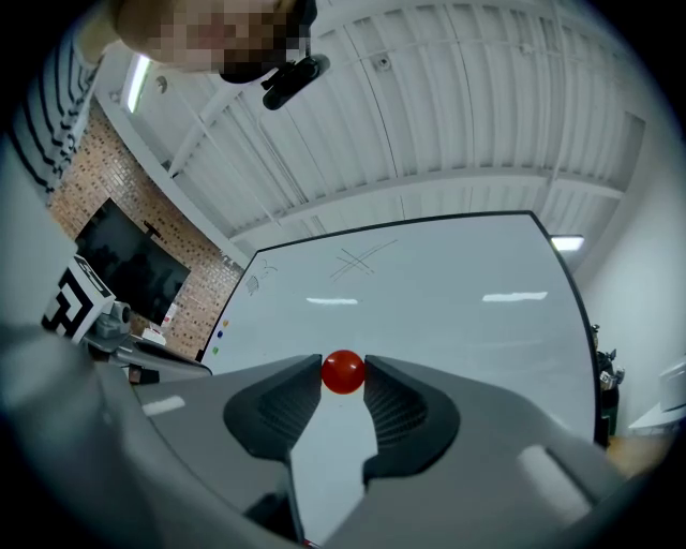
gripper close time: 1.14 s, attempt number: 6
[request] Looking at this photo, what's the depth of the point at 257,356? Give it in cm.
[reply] 41.2cm.
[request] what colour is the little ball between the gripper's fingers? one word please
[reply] red
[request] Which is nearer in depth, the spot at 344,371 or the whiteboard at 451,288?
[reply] The spot at 344,371.
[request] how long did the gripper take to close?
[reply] the gripper took 1.14 s to close.
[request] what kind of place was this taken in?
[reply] it's an indoor room with a high ribbed ceiling and a brick wall on one side.
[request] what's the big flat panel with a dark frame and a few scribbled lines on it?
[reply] a whiteboard
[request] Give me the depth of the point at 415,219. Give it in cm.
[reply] 49.4cm.
